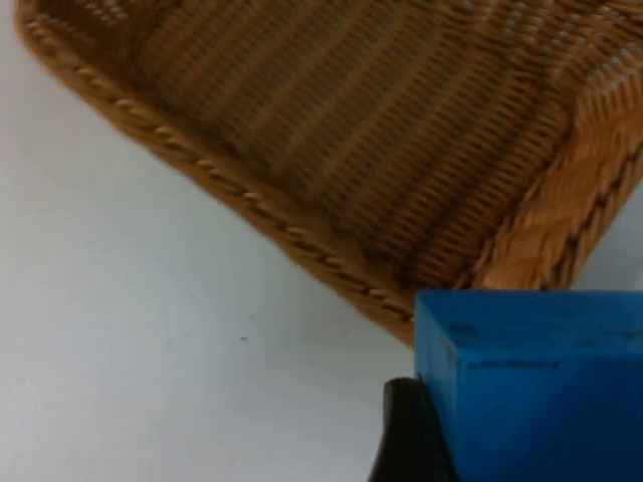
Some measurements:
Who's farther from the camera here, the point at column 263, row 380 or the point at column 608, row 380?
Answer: the point at column 263, row 380
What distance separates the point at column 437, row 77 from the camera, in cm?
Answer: ~34.1cm
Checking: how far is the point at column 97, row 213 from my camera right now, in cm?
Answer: ~33.6cm
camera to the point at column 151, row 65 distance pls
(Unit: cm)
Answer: ~34.5cm
